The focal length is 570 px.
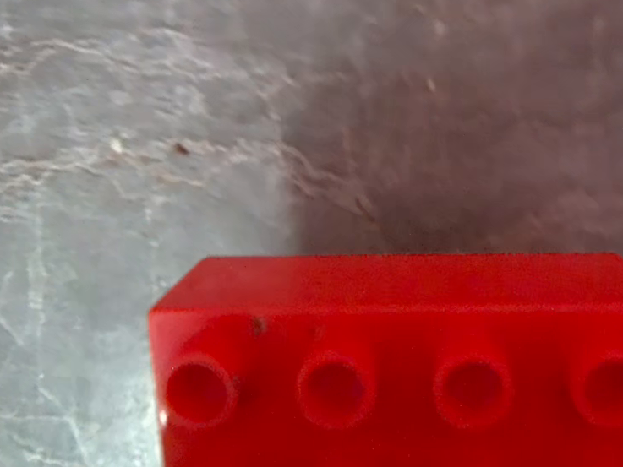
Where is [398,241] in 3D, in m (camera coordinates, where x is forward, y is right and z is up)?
(0.107, 0.017, -0.001)

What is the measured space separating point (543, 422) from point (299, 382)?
3.0cm

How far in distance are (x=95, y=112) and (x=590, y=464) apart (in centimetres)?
9.8

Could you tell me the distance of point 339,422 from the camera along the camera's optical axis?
0.230ft

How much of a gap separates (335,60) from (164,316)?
0.165 feet

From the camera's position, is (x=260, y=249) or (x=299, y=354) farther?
(x=260, y=249)

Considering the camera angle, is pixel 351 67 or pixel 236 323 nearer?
pixel 236 323

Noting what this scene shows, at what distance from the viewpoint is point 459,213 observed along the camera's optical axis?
103mm

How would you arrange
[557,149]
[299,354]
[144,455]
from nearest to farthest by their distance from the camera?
[299,354] → [557,149] → [144,455]

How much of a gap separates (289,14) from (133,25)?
0.03 meters

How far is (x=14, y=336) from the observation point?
0.13 meters

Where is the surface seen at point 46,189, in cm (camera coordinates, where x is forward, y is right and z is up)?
(11.9, -4.9, 0.9)

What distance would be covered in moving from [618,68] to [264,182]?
67 millimetres

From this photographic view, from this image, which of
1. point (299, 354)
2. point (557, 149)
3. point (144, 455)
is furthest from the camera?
point (144, 455)

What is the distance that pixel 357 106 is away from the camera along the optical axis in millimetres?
102

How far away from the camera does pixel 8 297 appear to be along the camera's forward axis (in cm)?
12.7

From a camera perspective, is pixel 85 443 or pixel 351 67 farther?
pixel 85 443

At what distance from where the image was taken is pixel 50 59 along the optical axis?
111 mm

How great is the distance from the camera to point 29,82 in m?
0.11

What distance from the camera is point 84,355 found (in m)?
0.13

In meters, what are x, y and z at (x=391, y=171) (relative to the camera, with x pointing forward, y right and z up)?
(0.103, 0.015, 0.011)

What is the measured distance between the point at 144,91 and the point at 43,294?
4.4 centimetres

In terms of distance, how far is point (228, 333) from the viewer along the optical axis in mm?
74
